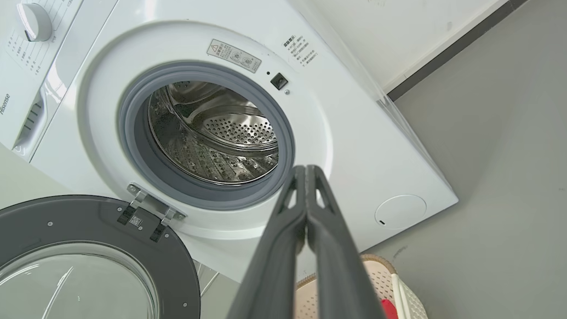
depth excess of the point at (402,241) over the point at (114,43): 0.214 m
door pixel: (19,222)
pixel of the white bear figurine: White bear figurine not found
